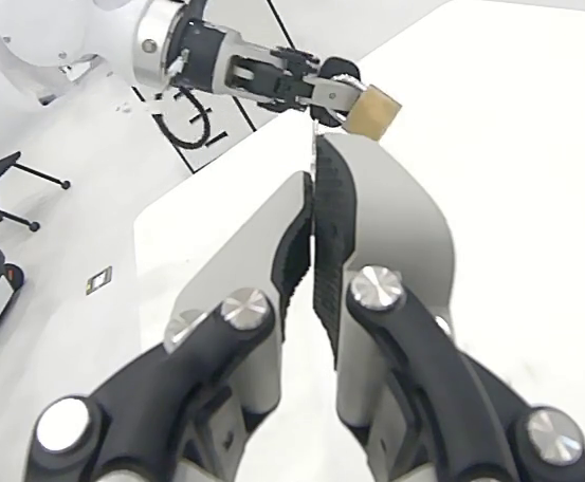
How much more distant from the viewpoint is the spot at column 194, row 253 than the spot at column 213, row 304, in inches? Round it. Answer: 19 inches
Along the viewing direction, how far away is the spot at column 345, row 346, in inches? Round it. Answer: 4 inches
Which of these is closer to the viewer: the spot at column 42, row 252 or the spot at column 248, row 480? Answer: The spot at column 248, row 480
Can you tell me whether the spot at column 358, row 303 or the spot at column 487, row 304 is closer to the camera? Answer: The spot at column 358, row 303
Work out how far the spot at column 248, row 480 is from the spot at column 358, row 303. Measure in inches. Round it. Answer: 11 inches
